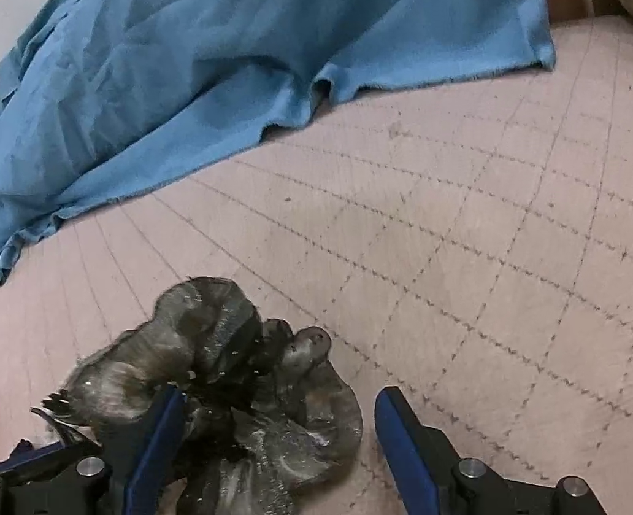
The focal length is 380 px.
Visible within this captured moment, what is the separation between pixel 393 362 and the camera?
0.483 ft

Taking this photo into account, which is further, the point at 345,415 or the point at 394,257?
the point at 394,257

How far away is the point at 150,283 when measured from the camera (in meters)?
0.255

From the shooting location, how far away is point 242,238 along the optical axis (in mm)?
243

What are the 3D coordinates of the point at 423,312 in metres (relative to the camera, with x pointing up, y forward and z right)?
(-0.023, 0.156, 0.046)

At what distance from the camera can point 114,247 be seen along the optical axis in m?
0.320

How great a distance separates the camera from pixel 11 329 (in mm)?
324

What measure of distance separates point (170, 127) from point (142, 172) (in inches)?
2.40

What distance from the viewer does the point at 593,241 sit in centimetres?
13.9

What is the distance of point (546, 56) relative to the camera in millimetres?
240

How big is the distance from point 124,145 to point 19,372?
0.288 metres

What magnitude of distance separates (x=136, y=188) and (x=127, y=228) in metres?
0.067

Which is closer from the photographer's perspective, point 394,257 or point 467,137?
point 394,257

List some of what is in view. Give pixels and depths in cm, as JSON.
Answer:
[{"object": "grey scrunchie", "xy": [237, 422], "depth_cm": 11.5}]

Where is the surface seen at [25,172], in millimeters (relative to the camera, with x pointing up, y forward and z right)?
(134, 412, -409)

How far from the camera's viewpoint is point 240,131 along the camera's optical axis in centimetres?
35.1

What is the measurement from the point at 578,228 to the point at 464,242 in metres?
0.059

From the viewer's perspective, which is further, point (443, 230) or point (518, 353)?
point (443, 230)
